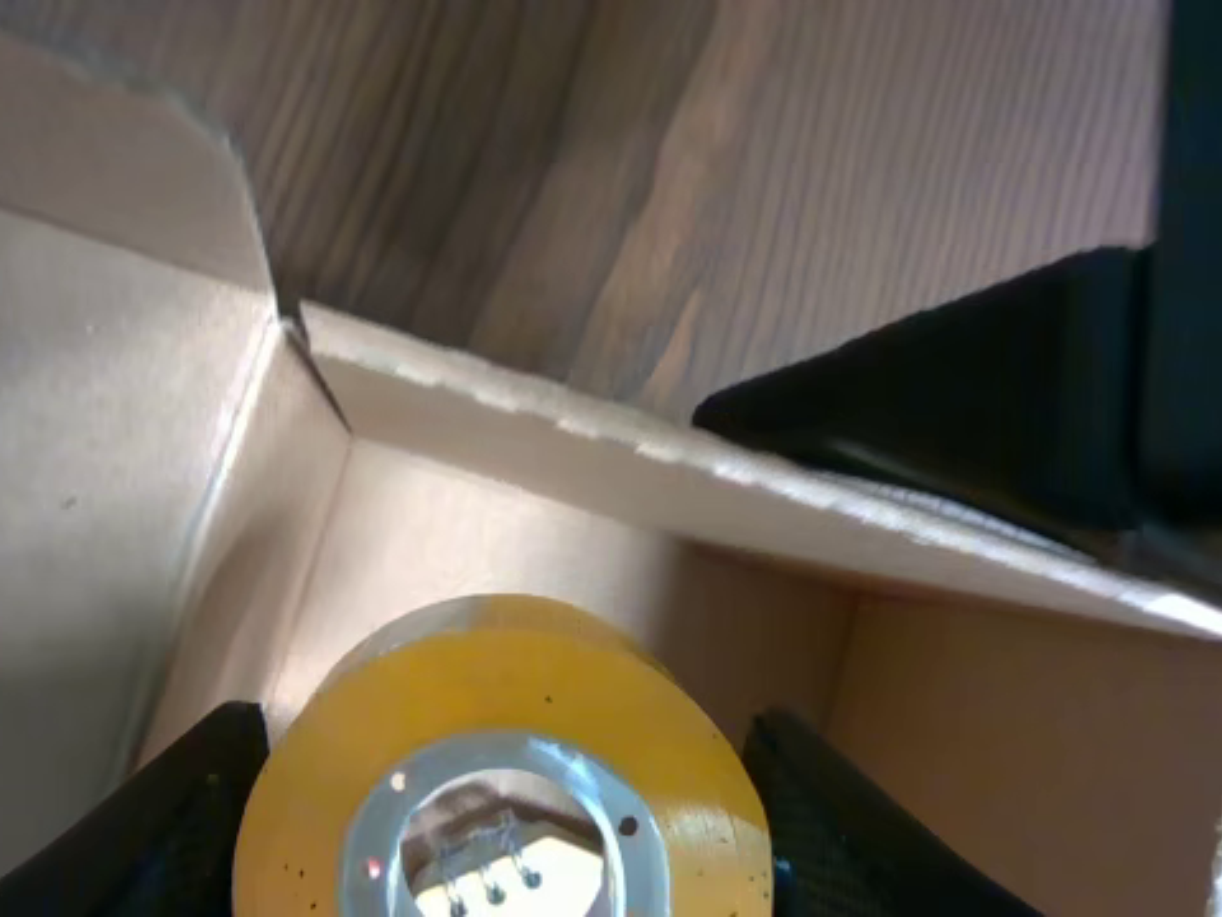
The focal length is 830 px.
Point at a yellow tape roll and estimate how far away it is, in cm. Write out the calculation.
Location: (505, 739)
Edges: (276, 755), (734, 755)
Apparent span = 734 - 276 = 458 px
True span: about 4.2 cm
Depth = focal length * true span / apparent span = 830 * 4.2 / 458 = 7.6 cm
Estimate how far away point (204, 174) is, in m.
0.073
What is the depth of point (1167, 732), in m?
0.130
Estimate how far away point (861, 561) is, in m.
0.144
